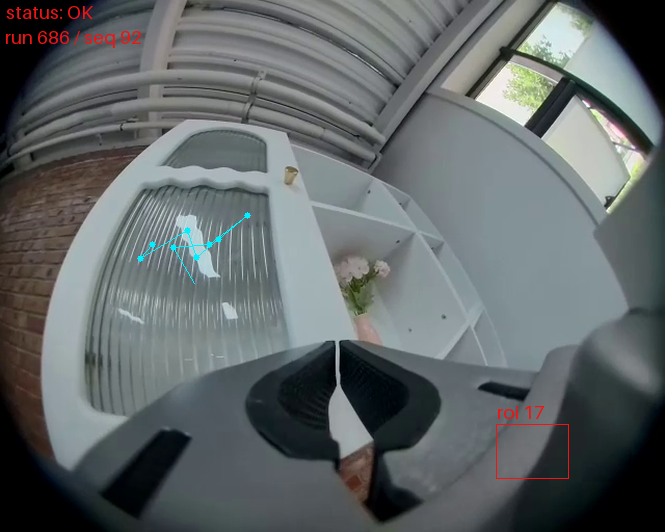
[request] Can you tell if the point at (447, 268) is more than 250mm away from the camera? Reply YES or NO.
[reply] YES
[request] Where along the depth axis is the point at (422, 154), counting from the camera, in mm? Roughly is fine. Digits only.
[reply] 973
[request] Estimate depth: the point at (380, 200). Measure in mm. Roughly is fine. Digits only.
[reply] 594
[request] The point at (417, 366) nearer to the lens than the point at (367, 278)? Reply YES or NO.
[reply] YES
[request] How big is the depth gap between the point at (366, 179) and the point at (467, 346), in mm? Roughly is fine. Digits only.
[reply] 276
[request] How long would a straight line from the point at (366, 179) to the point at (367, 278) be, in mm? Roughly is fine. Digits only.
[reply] 463
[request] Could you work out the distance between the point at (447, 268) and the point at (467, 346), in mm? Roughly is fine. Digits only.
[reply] 379
